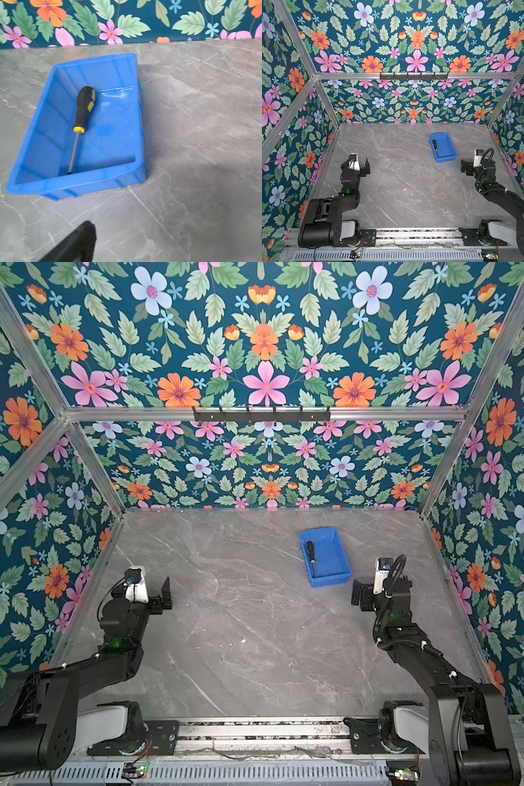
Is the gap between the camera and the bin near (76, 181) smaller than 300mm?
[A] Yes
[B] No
[A]

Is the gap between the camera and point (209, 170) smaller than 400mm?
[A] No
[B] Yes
[B]

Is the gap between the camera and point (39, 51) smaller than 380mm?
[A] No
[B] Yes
[A]

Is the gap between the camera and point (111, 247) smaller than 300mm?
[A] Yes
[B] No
[A]

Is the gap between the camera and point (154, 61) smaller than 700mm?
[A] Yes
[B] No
[A]

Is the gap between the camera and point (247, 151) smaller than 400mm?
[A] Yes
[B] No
[A]

